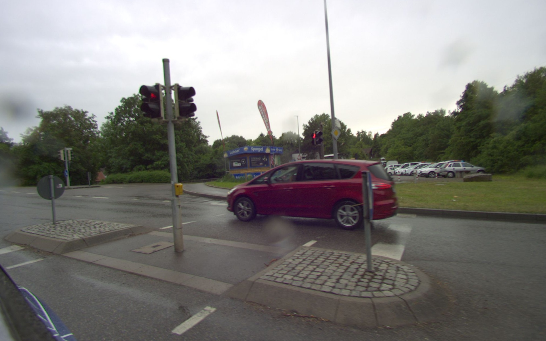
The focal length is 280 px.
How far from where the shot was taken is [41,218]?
9.47 metres

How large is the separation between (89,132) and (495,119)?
2315 inches

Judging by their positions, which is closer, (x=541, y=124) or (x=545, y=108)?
(x=541, y=124)

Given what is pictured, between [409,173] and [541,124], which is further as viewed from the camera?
[541,124]

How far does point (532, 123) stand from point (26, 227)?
118 ft

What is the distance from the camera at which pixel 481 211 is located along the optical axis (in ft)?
25.1

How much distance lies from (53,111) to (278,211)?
182 feet

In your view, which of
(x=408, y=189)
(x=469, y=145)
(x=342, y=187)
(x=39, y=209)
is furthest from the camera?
(x=469, y=145)

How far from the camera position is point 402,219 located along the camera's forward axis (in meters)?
5.84

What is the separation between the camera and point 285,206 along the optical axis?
715cm

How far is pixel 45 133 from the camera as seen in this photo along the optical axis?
3713 cm

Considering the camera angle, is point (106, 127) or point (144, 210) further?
point (106, 127)

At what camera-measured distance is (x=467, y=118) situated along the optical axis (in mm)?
35376

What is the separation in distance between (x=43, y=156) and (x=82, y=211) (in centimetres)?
3494

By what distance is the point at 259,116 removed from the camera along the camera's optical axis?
21.4 meters

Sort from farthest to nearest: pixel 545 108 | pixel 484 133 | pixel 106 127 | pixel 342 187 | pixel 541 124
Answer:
1. pixel 106 127
2. pixel 484 133
3. pixel 545 108
4. pixel 541 124
5. pixel 342 187

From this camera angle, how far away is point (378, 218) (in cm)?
613

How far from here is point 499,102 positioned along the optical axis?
30616mm

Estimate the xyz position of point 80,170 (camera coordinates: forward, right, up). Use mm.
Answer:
(41623, -27577, -208)

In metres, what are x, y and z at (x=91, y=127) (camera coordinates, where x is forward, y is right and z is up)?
(48.55, -30.39, 7.04)

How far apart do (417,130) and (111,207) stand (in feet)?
233

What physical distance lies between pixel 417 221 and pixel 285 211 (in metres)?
2.97

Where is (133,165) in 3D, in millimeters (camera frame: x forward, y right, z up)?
(39354, -18706, 486)
